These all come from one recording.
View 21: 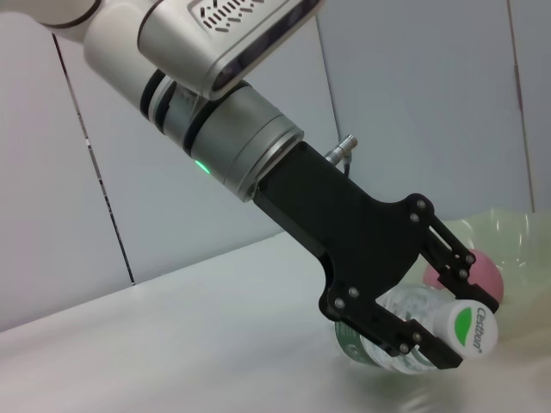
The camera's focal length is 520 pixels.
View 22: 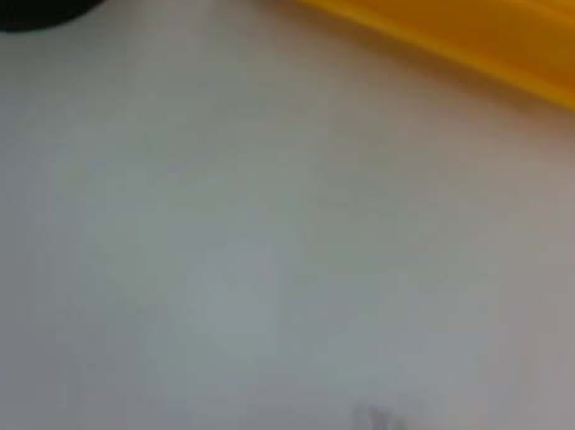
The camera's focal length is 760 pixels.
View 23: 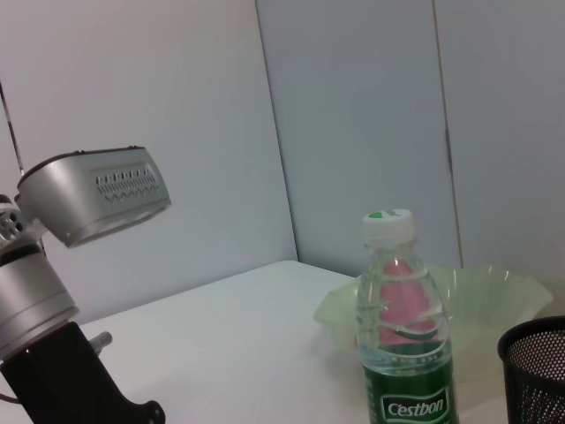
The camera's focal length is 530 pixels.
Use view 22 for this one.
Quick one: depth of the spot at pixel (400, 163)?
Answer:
Roughly 21.9 cm.
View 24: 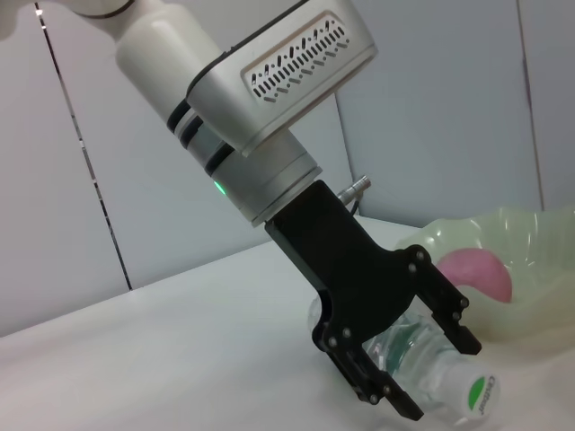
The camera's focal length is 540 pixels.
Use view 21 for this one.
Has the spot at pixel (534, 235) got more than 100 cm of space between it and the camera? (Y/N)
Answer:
N.
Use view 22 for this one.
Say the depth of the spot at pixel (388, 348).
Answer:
Roughly 21.0 cm.
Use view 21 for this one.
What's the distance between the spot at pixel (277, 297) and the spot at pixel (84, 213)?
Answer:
Roughly 33.5 cm.
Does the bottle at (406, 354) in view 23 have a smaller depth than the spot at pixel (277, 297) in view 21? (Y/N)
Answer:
Y.
